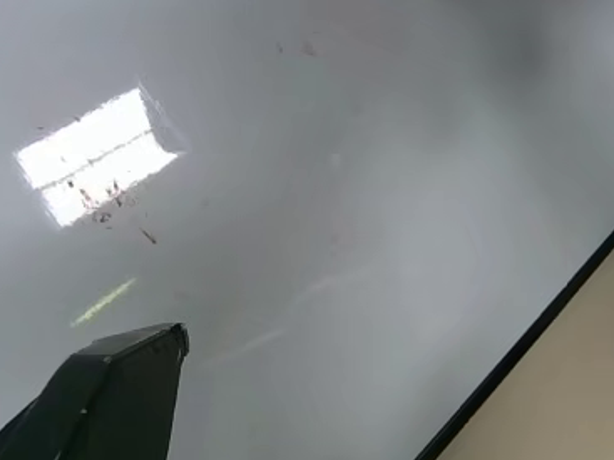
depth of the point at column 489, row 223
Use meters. 0.186 m.
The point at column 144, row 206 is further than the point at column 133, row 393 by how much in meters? 0.061 m.
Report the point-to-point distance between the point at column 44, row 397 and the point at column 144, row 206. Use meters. 0.074 m.
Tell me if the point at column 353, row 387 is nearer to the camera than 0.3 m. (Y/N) Y.
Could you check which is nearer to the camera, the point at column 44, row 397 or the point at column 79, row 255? The point at column 44, row 397.
